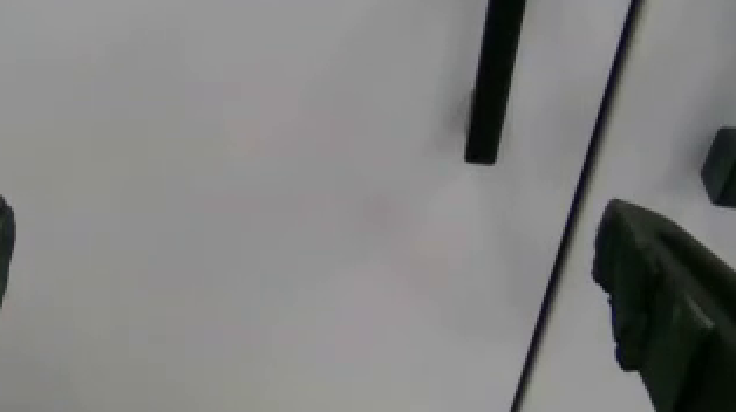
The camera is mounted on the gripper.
Give me the difference in range between the point at x=439, y=296 and the point at x=254, y=80, the first being farther. Measure in inches. Number only. Answer: 1.8
How far is the point at x=594, y=335 from where the picture was taken in inches? Number only. Answer: 13.0
Guess how far the point at x=209, y=312 is from the lens. Measure in inches. Number only. Answer: 14.4
Is the point at x=141, y=333 farther from the camera than the point at x=315, y=55? Yes or no? Answer: Yes.
